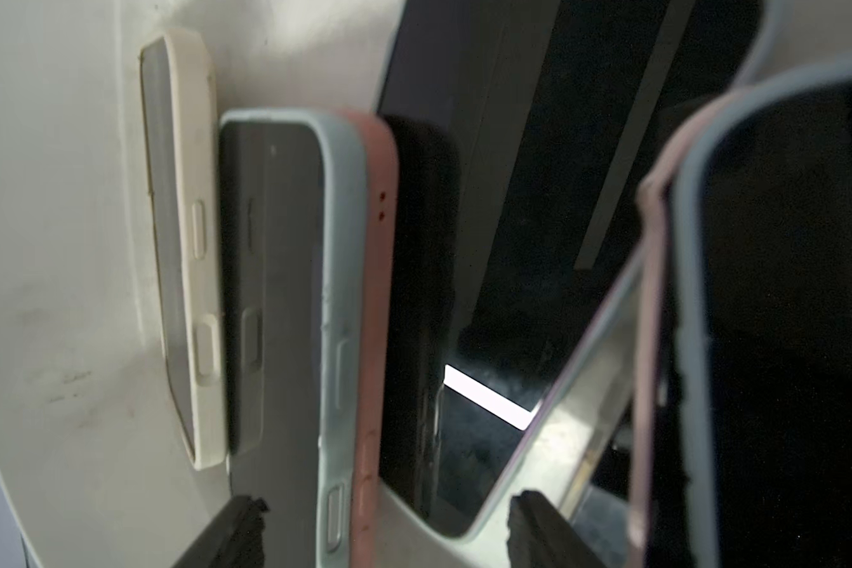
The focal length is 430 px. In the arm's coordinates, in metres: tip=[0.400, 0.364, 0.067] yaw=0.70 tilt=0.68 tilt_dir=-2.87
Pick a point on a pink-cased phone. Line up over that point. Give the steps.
Pink-cased phone: pixel (369, 476)
Where the gripper would land: (454, 443)
Offset right in the image ≈ -0.015 m
Offset up in the image ≈ -0.003 m
Image right, in the arm's axes = (cos(yaw), sin(yaw)) = (cos(0.70), sin(0.70)) = (0.765, 0.644)
Image up, in the arm's axes = (-sin(yaw), cos(yaw)) = (-0.644, 0.765)
Move = offset right · image right + offset up · image up = -0.015 · (0.765, 0.644) + (-0.003) · (-0.644, 0.765) = (-0.010, -0.012) m
New position = tip + move = (0.400, 0.364) + (-0.010, -0.012) = (0.390, 0.352) m
Distance to move = √((-0.010)² + (-0.012)²) = 0.016 m
Lined up before moving (within 0.02 m)? 0.016 < 0.02, so yes
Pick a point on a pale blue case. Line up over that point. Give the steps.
Pale blue case: pixel (344, 156)
Where the gripper would land: (454, 443)
Offset right in the image ≈ -0.013 m
Offset up in the image ≈ 0.073 m
Image right, in the arm's axes = (cos(yaw), sin(yaw)) = (cos(0.70), sin(0.70)) = (0.765, 0.644)
Image up, in the arm's axes = (-sin(yaw), cos(yaw)) = (-0.644, 0.765)
Move = offset right · image right + offset up · image up = -0.013 · (0.765, 0.644) + 0.073 · (-0.644, 0.765) = (-0.057, 0.047) m
New position = tip + move = (0.400, 0.364) + (-0.057, 0.047) = (0.343, 0.411) m
Distance to move = √((-0.057)² + 0.047²) = 0.074 m
Lined up before moving (within 0.02 m)? 0.074 ≥ 0.02, so no
